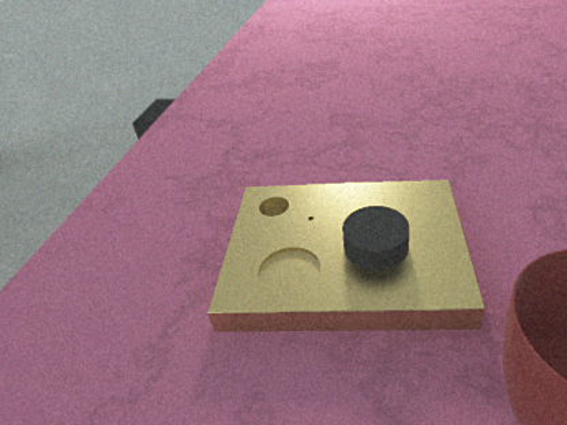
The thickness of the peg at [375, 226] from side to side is 4.1 cm.
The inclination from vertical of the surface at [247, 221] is 90°.
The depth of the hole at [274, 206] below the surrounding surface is 1.0 cm.
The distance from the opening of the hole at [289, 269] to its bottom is 0.3 cm.
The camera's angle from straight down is 50°.
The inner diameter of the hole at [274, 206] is 2.2 cm.
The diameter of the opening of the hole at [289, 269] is 3.8 cm.
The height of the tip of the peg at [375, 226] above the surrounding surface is 1.7 cm.
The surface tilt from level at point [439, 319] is 90°.
